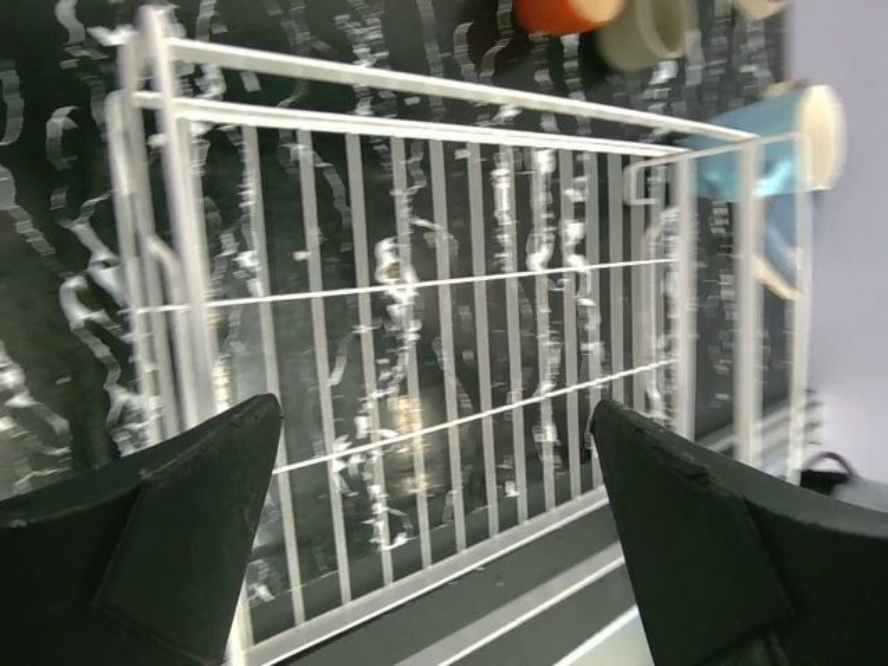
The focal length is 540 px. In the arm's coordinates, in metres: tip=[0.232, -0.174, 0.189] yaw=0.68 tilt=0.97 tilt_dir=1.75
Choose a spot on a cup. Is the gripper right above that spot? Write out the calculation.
Cup: at (648, 33)
Where the gripper would land: (251, 356)
Error right in the image ≈ 0.273 m
Error up in the image ≈ 0.234 m
Image right, in the arm's axes = (cos(yaw), sin(yaw)) = (cos(0.68), sin(0.68)) = (0.778, 0.629)
Image up, in the arm's axes = (-sin(yaw), cos(yaw)) = (-0.629, 0.778)
Move = error right × image right + error up × image up = 0.273 × (0.778, 0.629) + 0.234 × (-0.629, 0.778) = (0.065, 0.354) m
Target = tip + move = (0.232, -0.174) + (0.065, 0.354) = (0.297, 0.180) m
Length of the move = √(0.065² + 0.354²) = 0.360 m
Lined up (within 0.02 m)? 0.360 ≥ 0.02, so no
